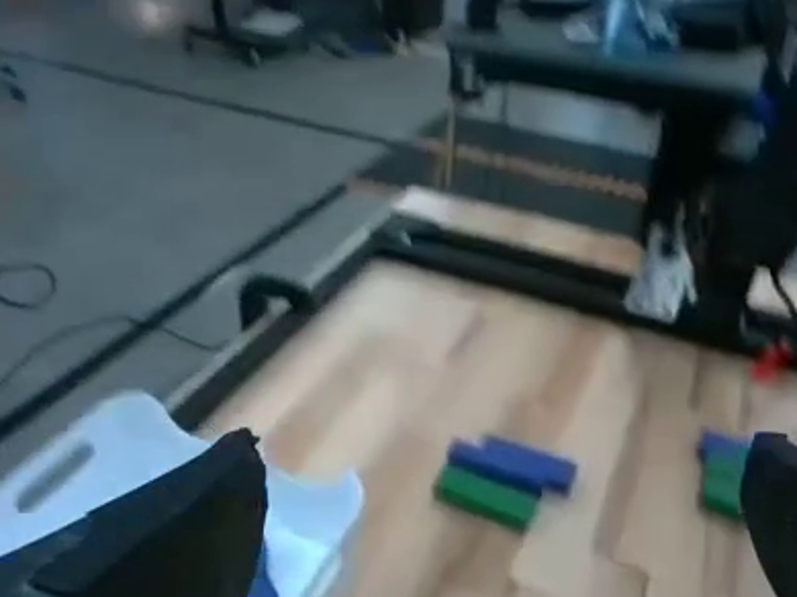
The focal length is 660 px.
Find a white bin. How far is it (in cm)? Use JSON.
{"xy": [123, 444], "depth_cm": 44.8}
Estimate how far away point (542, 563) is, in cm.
45.2
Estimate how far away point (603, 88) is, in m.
0.946
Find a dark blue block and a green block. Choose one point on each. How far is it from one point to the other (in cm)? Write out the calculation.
Dark blue block: pixel (554, 467), depth ≈ 49.8 cm
Green block: pixel (473, 493), depth ≈ 47.8 cm
Difference in the image plane ≈ 6.4 cm
Depth difference = 49.8 - 47.8 = 2.0 cm
Total distance = √(difference in the image plane² + depth difference²) = √(6.4² + 2.0²) = 6.7 cm
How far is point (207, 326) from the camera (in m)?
2.037
